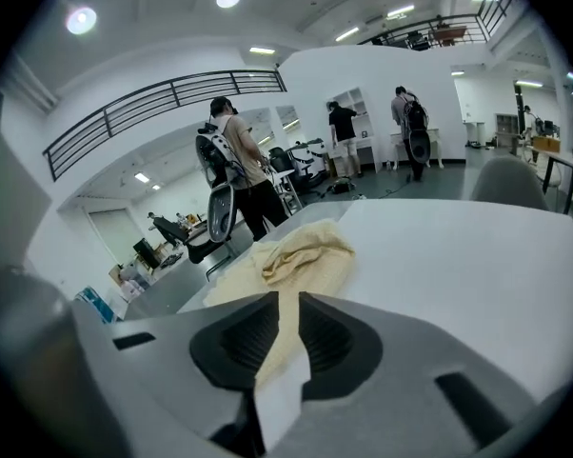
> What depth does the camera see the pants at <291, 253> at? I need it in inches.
10.7 in
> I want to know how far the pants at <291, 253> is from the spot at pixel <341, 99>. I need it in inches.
153.4 in
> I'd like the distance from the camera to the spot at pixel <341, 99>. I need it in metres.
2.441 m
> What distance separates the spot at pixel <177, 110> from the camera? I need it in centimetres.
193.7 cm
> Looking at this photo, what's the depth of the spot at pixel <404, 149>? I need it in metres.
2.254 m
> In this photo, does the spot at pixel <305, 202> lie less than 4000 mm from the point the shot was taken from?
yes
